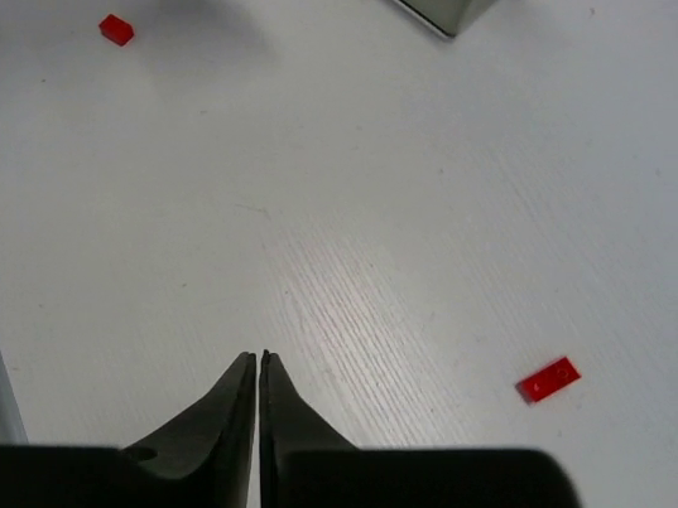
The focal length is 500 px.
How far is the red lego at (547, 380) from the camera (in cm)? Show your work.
Real span ~ 3.7 cm
Edge pixels: (521, 396), (573, 365)
Apparent span = sqrt((573 - 521)**2 + (396 - 365)**2) = 61 px
Distance = focal length * real span / apparent span = 500 * 3.7 / 61 = 30.3 cm
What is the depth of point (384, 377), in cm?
32.5
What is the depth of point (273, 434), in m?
0.086
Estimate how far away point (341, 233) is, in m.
0.355
